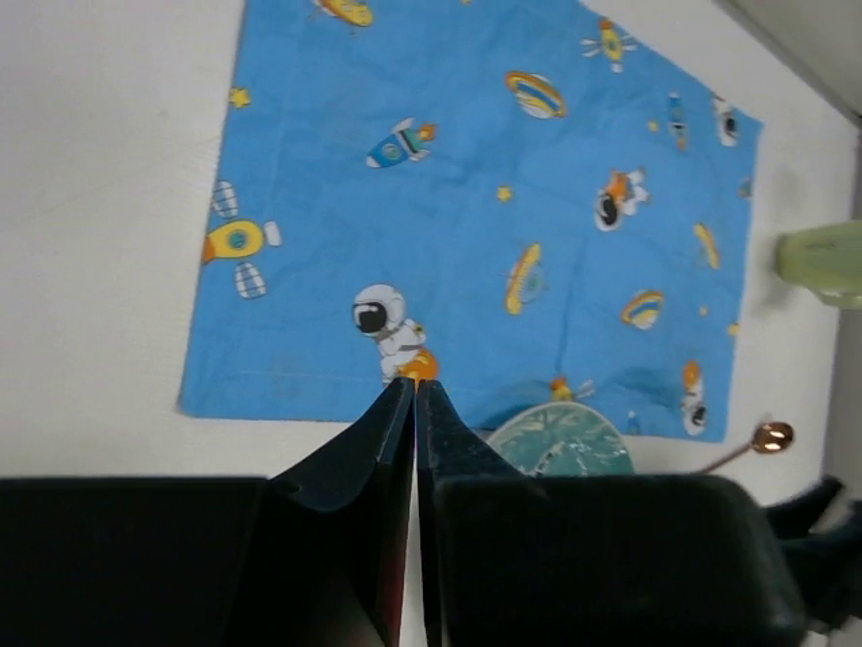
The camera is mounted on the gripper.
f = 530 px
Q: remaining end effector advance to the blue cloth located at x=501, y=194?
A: 245 millimeters.
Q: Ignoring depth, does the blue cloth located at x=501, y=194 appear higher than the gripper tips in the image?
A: Yes.
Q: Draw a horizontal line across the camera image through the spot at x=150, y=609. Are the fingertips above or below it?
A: Above.
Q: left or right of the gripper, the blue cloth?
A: Right.
